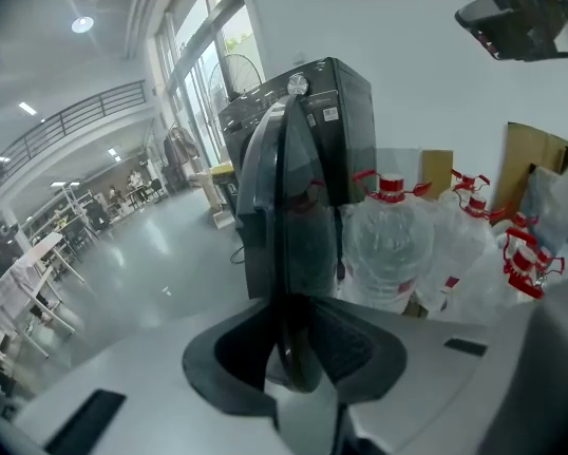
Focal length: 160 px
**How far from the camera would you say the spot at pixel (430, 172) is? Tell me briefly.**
Maybe 0.724 m.

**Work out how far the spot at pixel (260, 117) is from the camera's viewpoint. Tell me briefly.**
Depth: 0.486 m.

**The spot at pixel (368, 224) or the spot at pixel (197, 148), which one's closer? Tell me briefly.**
The spot at pixel (368, 224) is the nearer one.

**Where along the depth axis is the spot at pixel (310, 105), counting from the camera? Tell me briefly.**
It's roughly 0.369 m from the lens.

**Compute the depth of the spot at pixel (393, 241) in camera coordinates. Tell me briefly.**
The camera is 0.342 m from the spot at pixel (393, 241).

